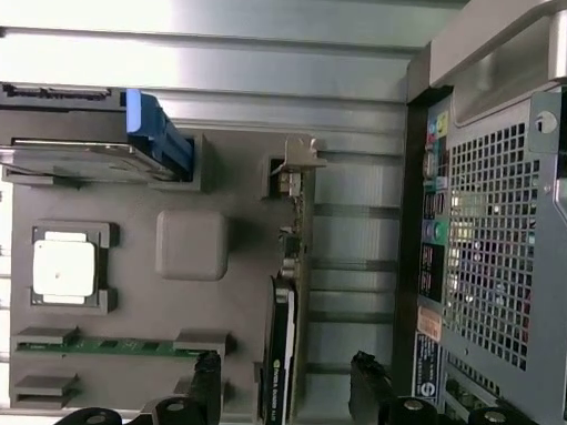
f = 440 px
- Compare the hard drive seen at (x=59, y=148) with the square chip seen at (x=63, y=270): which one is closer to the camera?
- the hard drive
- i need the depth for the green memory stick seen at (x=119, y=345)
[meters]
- 0.297 m
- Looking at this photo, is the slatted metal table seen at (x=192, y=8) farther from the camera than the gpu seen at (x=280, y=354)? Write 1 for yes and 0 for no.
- 1
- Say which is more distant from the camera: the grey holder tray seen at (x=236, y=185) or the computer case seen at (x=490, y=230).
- the grey holder tray
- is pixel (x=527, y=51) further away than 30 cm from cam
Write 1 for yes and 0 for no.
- 0
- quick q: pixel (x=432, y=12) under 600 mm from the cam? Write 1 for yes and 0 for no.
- 1
